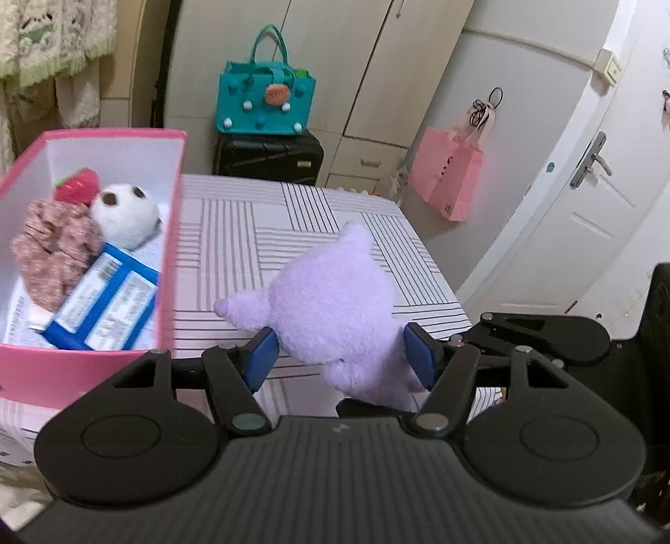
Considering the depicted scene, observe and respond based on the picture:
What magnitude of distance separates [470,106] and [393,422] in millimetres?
1230

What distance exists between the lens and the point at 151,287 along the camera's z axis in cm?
26.0

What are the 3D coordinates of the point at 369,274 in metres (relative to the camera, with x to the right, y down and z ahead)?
(0.017, 0.009, 0.167)

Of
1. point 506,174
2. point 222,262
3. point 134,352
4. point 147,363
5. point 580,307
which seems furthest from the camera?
point 580,307

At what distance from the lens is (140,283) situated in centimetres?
25.3

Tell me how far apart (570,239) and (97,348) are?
1356 mm

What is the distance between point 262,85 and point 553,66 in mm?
892

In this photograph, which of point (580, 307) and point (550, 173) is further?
point (580, 307)

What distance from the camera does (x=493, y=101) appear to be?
2.956 feet

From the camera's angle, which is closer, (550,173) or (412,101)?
(550,173)

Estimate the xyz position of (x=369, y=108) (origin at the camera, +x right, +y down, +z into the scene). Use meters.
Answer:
(0.126, -0.598, 1.148)

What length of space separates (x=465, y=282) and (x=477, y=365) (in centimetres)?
103.2

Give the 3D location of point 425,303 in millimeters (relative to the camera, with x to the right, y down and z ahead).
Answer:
(116, 60, 400)

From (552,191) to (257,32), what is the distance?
107.3cm

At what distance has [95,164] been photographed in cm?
28.6

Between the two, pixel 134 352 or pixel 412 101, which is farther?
pixel 412 101

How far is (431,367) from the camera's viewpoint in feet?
0.37

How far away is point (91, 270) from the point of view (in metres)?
0.22

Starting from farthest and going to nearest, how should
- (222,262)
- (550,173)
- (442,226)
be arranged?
(442,226), (550,173), (222,262)

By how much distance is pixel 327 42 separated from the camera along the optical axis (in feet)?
2.96

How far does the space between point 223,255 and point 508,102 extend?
100.1 centimetres

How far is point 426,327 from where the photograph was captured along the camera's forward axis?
1.209 ft

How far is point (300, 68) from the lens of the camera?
3.110ft
